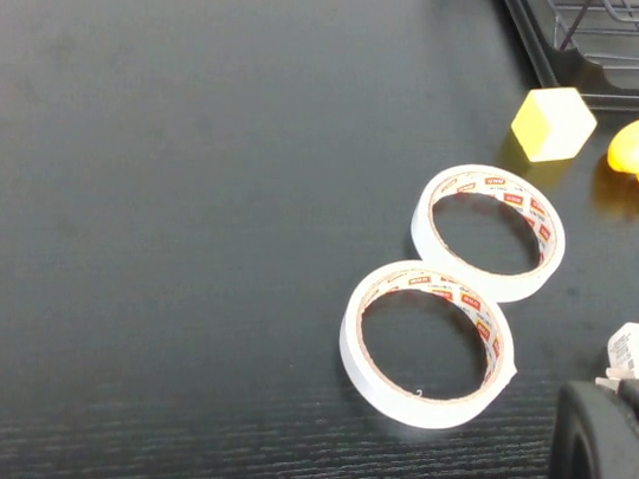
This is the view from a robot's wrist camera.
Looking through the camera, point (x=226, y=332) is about 38.2 centimetres away.
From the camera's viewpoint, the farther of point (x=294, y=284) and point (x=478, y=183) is point (x=478, y=183).
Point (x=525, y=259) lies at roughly 45.0 centimetres from the camera.
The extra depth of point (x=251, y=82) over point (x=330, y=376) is 12.9 centimetres.
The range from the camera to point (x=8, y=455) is 32.6 centimetres.
